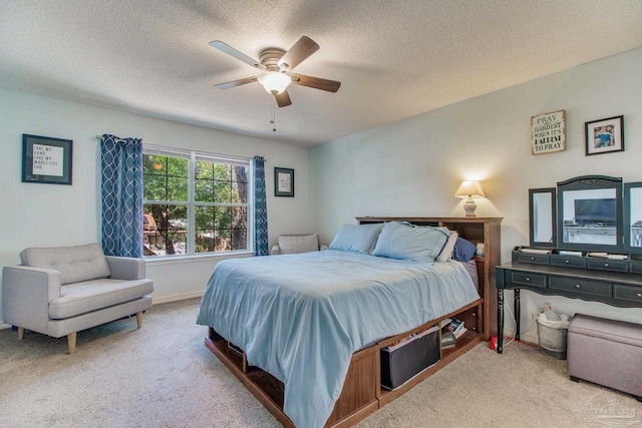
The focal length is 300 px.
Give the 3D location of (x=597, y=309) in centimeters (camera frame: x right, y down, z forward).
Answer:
(225, 78, 243)

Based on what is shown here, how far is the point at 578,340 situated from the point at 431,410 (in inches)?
47.7

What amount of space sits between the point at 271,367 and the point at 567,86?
3283 millimetres

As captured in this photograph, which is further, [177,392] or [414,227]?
[414,227]

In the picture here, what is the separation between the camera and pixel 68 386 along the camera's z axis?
2.06 m

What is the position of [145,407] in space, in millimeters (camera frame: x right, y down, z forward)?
(-1083, 1198, 1845)

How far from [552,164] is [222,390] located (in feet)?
10.8

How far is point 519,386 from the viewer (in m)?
2.06

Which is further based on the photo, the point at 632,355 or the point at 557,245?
the point at 557,245

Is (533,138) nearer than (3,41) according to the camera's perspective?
No

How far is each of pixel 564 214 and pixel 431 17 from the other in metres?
2.02

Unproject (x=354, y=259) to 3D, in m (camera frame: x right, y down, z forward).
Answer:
(0.33, 0.44, 2.92)

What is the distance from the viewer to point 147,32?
2.07 metres

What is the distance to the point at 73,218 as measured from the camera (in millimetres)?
3434

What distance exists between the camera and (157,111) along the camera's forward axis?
3.68 m

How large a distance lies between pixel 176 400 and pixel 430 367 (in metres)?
1.78

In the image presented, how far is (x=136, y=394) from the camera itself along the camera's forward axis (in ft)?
6.50

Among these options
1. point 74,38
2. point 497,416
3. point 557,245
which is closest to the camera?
point 497,416

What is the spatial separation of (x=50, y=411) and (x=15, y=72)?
284 cm

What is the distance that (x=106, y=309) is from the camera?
2.79m

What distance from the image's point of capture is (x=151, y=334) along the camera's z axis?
9.70ft

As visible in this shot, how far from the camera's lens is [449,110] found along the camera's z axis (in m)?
3.43

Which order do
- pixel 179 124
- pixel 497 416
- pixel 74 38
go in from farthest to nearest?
pixel 179 124 > pixel 74 38 > pixel 497 416
